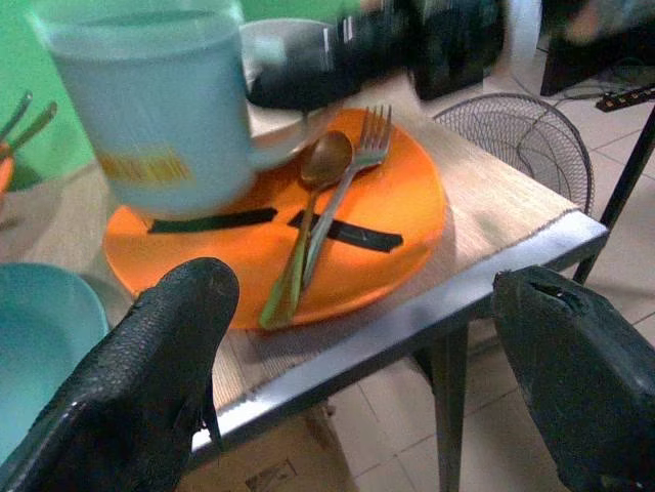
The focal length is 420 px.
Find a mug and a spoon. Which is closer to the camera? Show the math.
Mug: at (150, 71), depth ≈ 16.1 cm
Spoon: at (325, 159), depth ≈ 30.9 cm
Depths: 16.1 < 30.9
Closer to the camera: mug
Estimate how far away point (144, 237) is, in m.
0.28
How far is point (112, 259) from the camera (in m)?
0.26
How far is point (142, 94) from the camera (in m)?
0.17
